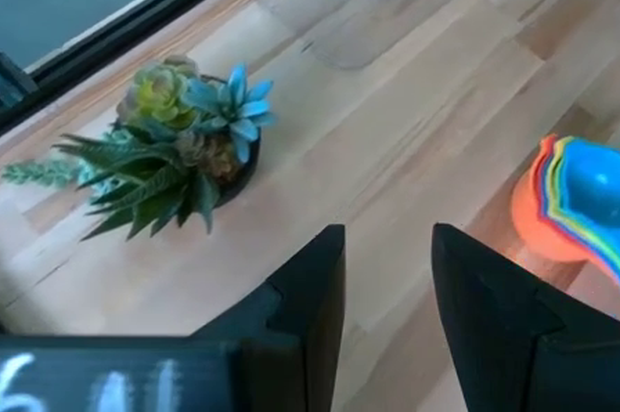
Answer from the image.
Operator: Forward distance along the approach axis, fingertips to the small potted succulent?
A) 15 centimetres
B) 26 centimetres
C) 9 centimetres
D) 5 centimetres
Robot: A)
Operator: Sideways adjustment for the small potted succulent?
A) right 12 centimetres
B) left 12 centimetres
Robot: B)
